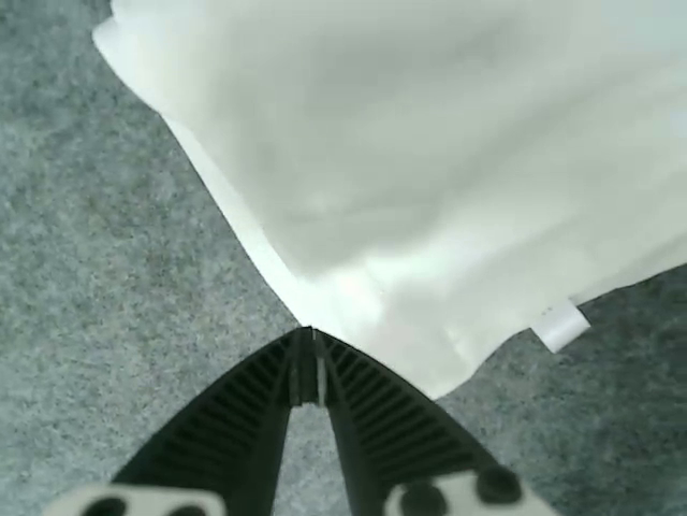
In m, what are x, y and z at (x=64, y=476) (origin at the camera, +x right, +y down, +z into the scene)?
(-0.104, 0.082, 0.182)

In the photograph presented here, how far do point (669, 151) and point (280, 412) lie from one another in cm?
12.8

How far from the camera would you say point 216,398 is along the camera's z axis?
3.93 inches

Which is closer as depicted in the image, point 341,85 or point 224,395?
point 224,395

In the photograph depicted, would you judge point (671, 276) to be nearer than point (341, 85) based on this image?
No

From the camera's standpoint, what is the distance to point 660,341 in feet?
0.540

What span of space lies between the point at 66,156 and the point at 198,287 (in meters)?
0.051

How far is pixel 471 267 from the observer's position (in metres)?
0.151

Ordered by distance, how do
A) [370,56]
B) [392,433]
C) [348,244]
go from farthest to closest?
[348,244] > [370,56] > [392,433]

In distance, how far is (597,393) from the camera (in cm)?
17.3

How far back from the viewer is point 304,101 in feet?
0.426

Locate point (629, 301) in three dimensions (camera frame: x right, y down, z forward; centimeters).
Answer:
(9.4, 1.4, 15.8)

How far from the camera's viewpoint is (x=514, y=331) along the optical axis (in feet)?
0.528

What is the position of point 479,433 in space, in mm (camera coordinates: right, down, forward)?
(51, 64, 180)

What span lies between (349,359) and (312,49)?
0.079 meters

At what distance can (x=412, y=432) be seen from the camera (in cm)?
9.2

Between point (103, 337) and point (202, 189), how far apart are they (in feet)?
0.201

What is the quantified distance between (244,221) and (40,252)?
2.44 inches

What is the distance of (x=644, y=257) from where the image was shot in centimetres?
15.1

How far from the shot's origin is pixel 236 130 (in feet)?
0.434

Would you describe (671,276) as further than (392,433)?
Yes

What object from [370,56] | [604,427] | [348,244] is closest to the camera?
[370,56]

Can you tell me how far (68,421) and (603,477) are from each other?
0.661 ft
